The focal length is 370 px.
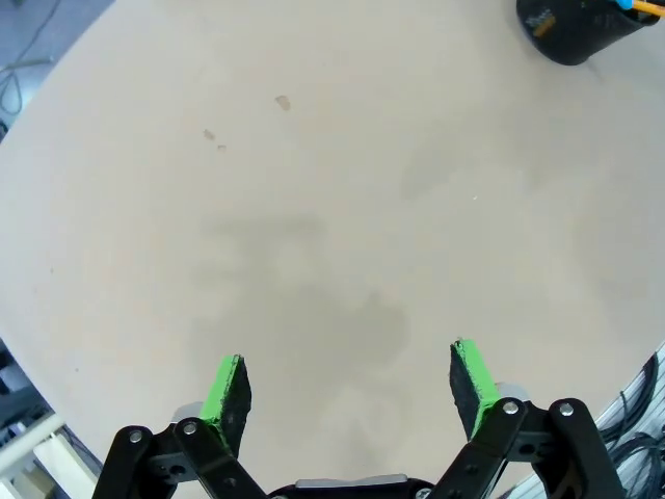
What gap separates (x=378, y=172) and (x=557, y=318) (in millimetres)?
191

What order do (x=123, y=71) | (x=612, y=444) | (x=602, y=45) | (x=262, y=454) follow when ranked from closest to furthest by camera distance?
(x=602, y=45)
(x=123, y=71)
(x=262, y=454)
(x=612, y=444)

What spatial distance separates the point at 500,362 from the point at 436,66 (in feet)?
0.778

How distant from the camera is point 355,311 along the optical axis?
0.274 metres

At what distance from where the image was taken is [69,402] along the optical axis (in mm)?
287

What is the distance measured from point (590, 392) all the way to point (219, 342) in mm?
340

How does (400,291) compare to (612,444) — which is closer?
(400,291)

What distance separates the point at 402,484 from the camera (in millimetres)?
76

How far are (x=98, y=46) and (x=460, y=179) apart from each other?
0.321 meters

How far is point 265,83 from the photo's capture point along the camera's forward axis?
0.802ft

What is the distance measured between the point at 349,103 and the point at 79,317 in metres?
0.285

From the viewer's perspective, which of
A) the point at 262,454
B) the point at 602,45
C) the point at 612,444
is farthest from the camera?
the point at 612,444

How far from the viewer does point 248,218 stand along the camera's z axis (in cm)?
26.1

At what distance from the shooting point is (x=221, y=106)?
24.7cm

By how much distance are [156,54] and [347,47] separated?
0.150 meters

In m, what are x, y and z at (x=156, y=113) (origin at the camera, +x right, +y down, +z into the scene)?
(-0.140, -0.118, 0.246)

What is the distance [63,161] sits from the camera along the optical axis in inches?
9.78

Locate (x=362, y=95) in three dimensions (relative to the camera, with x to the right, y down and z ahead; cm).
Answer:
(1.6, -12.3, 24.7)

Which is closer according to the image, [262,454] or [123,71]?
[123,71]

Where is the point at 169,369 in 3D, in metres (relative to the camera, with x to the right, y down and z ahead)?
(-0.140, 0.083, 0.280)

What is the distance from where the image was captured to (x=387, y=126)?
0.251 meters

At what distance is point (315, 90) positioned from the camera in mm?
246
